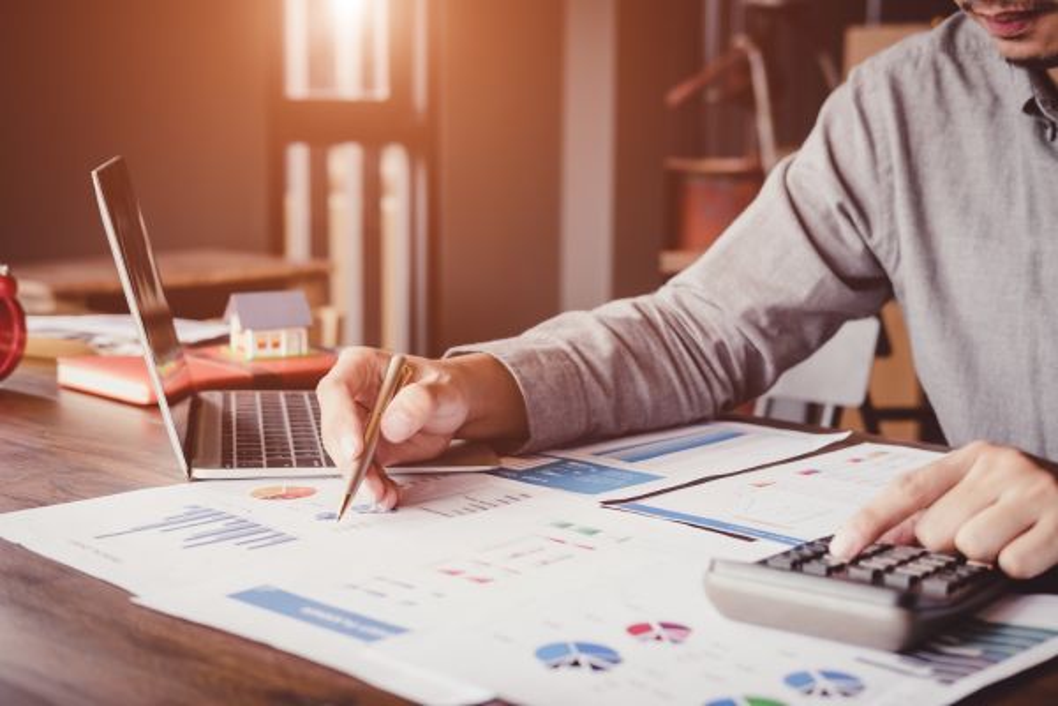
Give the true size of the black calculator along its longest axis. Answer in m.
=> 0.17
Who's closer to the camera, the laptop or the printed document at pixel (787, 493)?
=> printed document
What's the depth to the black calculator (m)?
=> 1.16
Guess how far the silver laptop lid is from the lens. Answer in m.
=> 1.61
